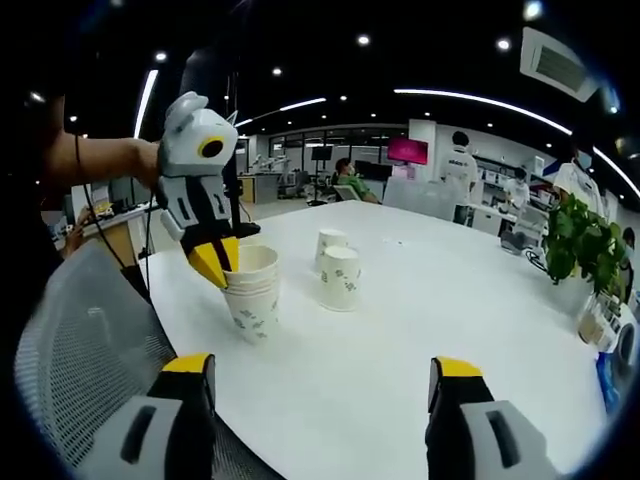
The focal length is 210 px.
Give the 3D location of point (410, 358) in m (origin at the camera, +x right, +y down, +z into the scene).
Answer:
(0.113, 0.127, 0.226)

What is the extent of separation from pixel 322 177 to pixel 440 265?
5082 mm

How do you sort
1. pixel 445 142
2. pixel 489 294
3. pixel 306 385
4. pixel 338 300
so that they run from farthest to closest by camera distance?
pixel 445 142 → pixel 489 294 → pixel 338 300 → pixel 306 385

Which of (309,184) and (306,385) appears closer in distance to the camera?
(306,385)

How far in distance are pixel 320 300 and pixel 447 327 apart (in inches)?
8.28

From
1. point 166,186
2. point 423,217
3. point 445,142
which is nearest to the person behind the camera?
point 166,186

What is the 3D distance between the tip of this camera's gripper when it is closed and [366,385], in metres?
0.114

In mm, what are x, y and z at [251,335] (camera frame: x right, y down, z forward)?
(-84, 96, 236)

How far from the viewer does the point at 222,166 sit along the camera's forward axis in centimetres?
20.3

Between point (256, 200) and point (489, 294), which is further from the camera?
point (256, 200)

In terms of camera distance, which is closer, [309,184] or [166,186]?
[166,186]

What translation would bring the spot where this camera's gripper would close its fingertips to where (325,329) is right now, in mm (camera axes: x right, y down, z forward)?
(-4, 44, 151)

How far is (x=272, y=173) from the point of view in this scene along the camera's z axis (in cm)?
473.9

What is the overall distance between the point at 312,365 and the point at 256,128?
6.029 meters

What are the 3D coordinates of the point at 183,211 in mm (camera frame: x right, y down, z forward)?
(-133, -45, 171)

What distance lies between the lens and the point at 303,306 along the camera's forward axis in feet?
1.065

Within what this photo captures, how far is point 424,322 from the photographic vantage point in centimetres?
28.8

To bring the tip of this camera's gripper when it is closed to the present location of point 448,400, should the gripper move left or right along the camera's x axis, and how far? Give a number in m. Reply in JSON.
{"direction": "right", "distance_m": 0.039}

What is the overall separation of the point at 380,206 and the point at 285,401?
119.6cm

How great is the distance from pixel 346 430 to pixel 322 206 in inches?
40.20

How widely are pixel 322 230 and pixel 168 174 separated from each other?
0.292 m

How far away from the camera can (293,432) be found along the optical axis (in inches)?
5.56

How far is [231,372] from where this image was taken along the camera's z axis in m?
0.198

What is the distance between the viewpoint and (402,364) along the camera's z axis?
0.717 ft

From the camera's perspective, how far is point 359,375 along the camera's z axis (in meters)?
0.207

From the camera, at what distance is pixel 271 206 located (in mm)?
4444

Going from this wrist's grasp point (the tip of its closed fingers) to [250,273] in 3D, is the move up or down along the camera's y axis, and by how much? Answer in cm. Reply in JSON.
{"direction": "up", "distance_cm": 4.0}
